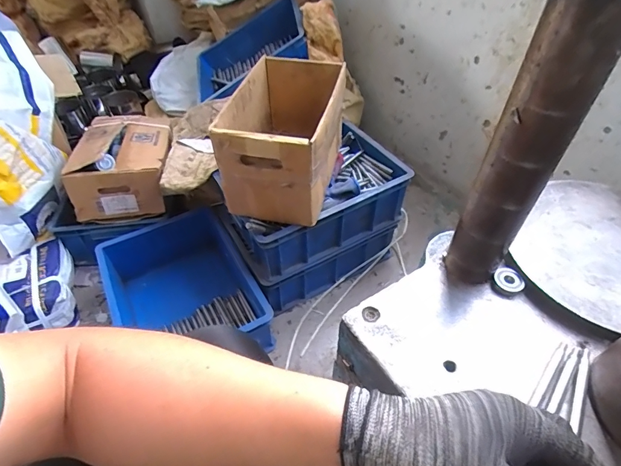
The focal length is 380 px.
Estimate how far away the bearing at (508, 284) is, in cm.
48.6
